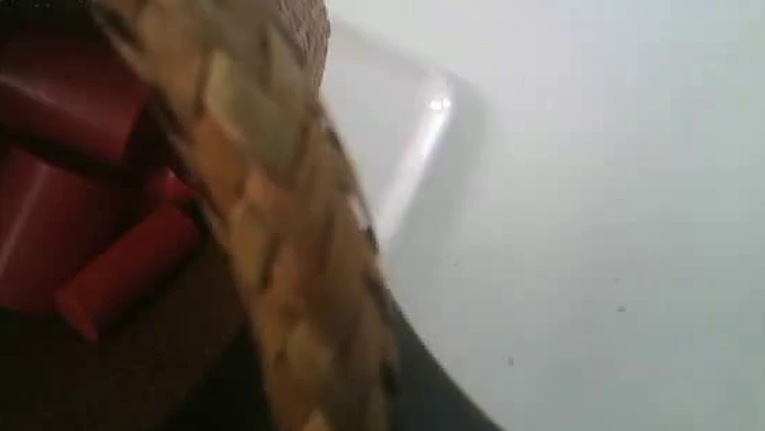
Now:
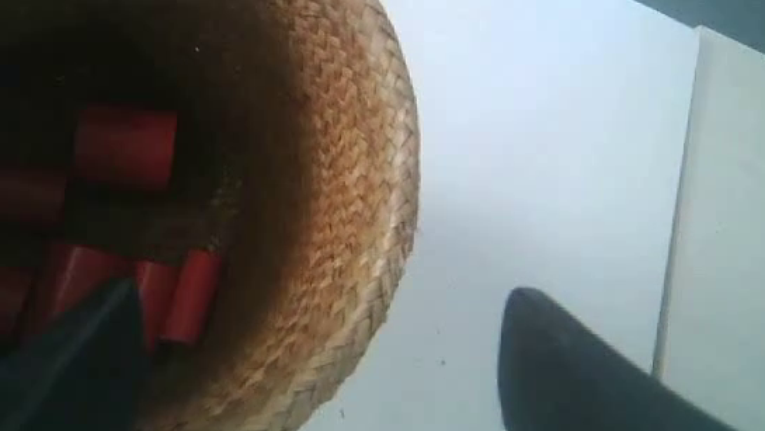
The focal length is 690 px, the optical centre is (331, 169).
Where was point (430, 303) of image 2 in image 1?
[594, 240]
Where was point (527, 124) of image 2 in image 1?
[702, 37]
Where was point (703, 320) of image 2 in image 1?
out of view
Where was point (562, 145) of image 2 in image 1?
[743, 60]
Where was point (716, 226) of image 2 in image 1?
out of view
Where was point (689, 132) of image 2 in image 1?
out of view
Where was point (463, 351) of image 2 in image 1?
[634, 292]
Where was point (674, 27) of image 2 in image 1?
out of view
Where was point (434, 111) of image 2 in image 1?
[593, 26]
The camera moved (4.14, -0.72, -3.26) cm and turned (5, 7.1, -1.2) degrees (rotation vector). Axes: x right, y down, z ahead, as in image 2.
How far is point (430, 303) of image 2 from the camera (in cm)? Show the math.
In image 1: (594, 240)
Lens distortion: small
Corrected for the turn = (594, 240) rotated by (-5, -7.1, 1.2) degrees = (501, 302)
Shift in x = 501 − 430 = 71 px
Pixels from centre = 501 − 331 = 170 px
Depth = (focal length × move right − pixels from centre × move ahead) / shift = (690 × 4.14 − 170 × (-3.26)) / 71 = (2856.6 − (-554.2)) / 71 = 3410.8 / 71 = 48.0 cm
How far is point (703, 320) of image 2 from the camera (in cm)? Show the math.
In image 1: out of view, so can't triangulate
Estimated depth ≈ 53.3 cm
